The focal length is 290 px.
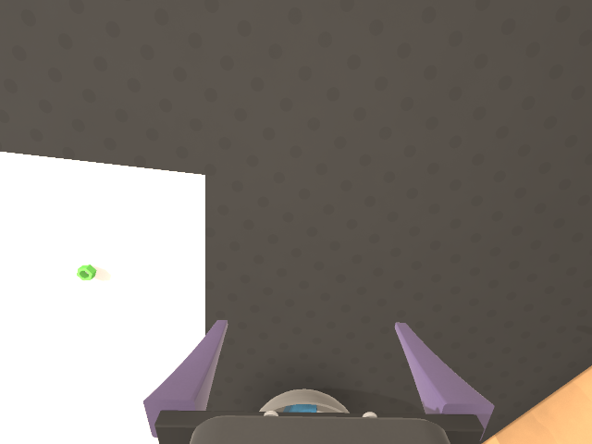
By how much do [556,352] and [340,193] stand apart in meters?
0.301

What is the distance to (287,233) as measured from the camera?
26.1 centimetres

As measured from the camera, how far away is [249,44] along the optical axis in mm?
206

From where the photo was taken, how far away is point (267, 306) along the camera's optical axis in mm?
291

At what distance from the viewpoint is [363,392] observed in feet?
1.106

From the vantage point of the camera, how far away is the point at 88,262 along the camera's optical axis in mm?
272

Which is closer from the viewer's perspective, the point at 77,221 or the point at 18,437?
the point at 77,221

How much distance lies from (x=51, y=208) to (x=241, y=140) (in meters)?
0.178

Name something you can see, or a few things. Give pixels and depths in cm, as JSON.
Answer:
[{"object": "nut", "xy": [84, 275], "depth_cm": 27.3}]

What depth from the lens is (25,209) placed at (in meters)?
0.252

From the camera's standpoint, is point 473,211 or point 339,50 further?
point 473,211

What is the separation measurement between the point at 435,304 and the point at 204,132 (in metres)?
0.267

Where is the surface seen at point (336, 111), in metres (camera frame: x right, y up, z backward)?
(0.031, 0.084, -0.222)

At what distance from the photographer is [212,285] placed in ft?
0.924

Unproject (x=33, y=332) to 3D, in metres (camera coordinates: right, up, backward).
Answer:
(-0.273, -0.115, -0.303)

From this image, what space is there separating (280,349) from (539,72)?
328 millimetres

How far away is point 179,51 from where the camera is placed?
20.7cm

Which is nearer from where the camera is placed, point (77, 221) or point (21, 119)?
point (21, 119)
